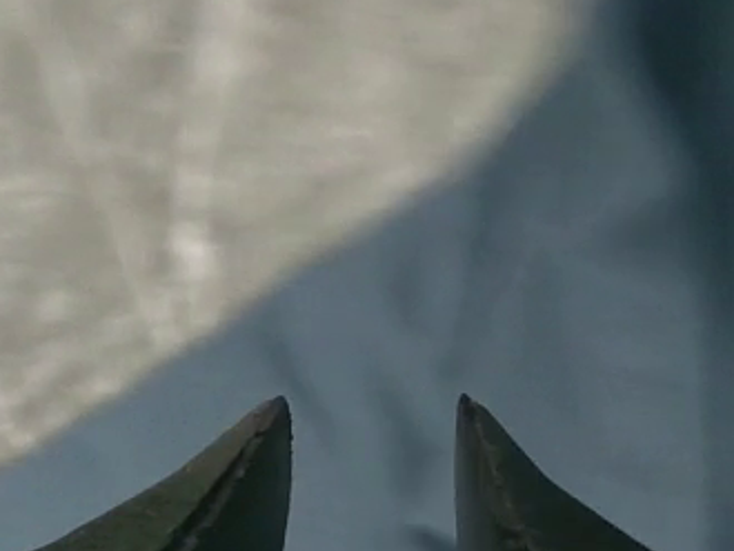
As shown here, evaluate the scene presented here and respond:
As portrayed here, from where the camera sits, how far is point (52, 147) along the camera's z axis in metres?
0.292

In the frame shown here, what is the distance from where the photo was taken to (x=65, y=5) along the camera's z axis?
27.1cm

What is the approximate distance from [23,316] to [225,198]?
4.62 inches

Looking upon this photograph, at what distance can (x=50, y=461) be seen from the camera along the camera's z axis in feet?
1.097

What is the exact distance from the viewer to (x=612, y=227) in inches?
7.56

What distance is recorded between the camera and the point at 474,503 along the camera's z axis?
109 mm

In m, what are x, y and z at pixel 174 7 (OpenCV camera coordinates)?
(-0.053, -0.074, 0.248)

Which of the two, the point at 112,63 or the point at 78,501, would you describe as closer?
the point at 112,63

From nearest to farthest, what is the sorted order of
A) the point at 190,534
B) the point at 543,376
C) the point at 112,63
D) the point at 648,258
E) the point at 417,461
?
the point at 190,534
the point at 648,258
the point at 543,376
the point at 417,461
the point at 112,63

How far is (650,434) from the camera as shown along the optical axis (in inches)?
7.96

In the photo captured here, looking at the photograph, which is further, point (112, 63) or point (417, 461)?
point (112, 63)

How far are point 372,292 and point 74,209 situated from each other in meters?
0.120

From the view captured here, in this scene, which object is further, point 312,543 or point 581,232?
point 312,543

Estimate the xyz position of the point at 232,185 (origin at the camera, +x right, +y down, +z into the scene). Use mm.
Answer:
(-38, -26, 254)

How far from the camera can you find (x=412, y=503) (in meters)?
0.247

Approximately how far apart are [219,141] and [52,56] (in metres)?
0.070

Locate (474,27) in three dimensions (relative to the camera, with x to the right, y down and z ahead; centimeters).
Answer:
(2.5, -5.6, 20.1)

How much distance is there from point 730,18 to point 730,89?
0.014 m

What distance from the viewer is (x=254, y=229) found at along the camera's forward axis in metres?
0.254

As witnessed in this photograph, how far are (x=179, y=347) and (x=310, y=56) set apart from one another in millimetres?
108

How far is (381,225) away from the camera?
227mm

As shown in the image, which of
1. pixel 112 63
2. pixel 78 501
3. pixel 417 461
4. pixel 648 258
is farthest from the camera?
pixel 78 501

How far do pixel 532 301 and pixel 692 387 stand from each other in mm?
42
